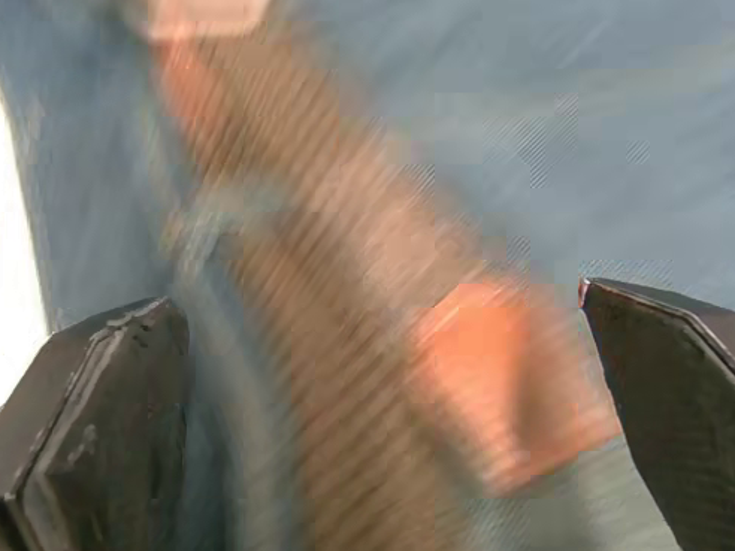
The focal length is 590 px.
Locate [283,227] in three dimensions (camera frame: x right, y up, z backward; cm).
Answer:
(-1.8, 1.0, -12.2)

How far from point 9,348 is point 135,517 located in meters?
0.080

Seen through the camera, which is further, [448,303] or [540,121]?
[540,121]

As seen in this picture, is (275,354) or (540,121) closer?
(275,354)

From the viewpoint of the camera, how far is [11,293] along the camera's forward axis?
136 mm

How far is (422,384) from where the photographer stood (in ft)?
0.342

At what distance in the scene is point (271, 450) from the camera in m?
0.097

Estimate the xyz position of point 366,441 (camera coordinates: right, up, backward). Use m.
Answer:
(0.000, -0.027, -0.098)

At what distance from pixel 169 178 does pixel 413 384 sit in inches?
2.81

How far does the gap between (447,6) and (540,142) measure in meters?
0.057

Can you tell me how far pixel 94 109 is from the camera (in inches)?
5.54

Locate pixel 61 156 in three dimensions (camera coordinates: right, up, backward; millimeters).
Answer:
(-72, 28, -135)

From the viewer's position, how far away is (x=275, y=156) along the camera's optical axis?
132 mm

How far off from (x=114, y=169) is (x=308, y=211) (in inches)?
1.86

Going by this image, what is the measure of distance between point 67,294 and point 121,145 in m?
0.037

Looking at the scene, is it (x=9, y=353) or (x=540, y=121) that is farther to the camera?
(x=540, y=121)

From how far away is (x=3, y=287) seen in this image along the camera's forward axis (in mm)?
136

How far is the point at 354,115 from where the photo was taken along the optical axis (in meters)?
0.140

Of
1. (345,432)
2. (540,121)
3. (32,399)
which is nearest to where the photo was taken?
(32,399)

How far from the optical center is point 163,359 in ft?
0.274

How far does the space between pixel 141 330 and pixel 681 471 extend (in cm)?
7.2

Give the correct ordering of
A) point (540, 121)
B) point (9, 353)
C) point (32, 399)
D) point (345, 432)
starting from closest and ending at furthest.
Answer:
point (32, 399), point (345, 432), point (9, 353), point (540, 121)

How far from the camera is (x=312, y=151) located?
0.133 m
